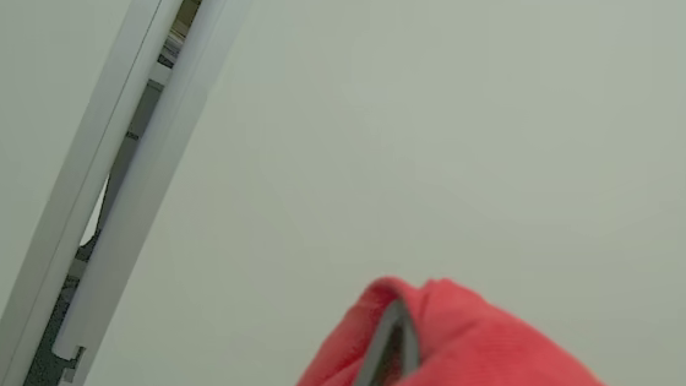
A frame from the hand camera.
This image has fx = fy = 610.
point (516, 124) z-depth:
27 in
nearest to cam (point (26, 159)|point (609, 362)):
Point (26, 159)
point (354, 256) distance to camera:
25 in
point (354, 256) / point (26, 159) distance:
12 in
